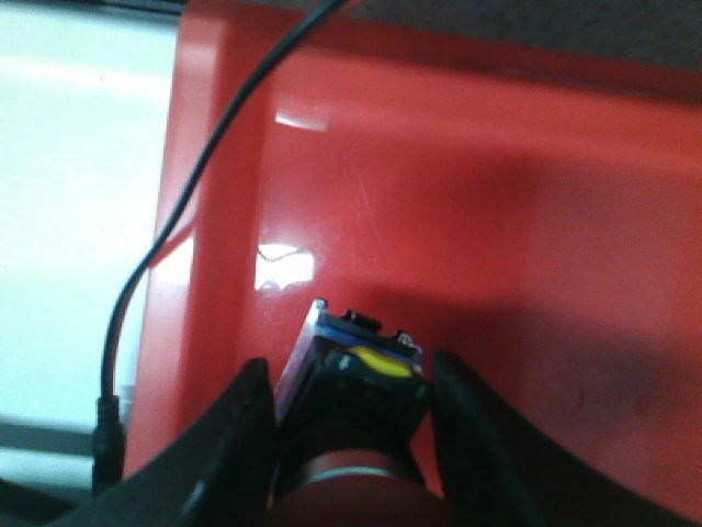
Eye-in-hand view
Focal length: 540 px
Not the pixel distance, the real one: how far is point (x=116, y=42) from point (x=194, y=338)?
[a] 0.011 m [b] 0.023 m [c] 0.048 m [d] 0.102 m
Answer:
[d]
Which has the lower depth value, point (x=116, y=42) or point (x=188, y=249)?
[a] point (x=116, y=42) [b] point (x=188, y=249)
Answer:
[b]
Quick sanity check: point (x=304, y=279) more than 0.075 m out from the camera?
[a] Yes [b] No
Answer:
[a]
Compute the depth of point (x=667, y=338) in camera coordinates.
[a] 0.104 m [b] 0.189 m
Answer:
[b]
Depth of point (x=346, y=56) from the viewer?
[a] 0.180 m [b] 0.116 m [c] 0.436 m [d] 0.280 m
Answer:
[a]
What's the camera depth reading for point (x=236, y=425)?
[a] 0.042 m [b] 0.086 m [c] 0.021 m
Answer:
[b]
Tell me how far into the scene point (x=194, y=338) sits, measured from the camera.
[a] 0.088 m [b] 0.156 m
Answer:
[b]
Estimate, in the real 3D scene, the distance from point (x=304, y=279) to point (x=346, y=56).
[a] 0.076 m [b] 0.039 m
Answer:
[a]
